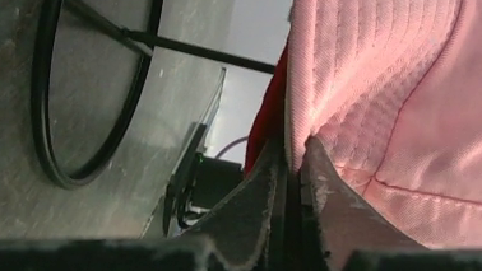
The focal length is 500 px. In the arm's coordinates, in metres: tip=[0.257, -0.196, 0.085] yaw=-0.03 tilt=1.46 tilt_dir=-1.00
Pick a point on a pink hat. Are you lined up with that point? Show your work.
Pink hat: pixel (471, 80)
Spot straight below the gripper: (10, 92)
Gap right in the image ≈ 0.013 m
Gap up in the image ≈ -0.067 m, after correcting for the viewing angle (in raw pixels, the point is above the landing spot)
Image right, in the arm's axes = (cos(yaw), sin(yaw)) = (cos(-0.03), sin(-0.03)) = (1.000, -0.030)
Image up, in the arm's axes = (-sin(yaw), cos(yaw)) = (0.030, 1.000)
Move = gap right × image right + gap up × image up = 0.013 × (1.000, -0.030) + (-0.067) × (0.030, 1.000) = (0.011, -0.067) m
New position = tip + move = (0.257, -0.196) + (0.011, -0.067) = (0.268, -0.263) m
Length of the move = √(0.011² + (-0.067)²) = 0.068 m
Lined up (within 0.02 m)? 0.068 ≥ 0.02, so no
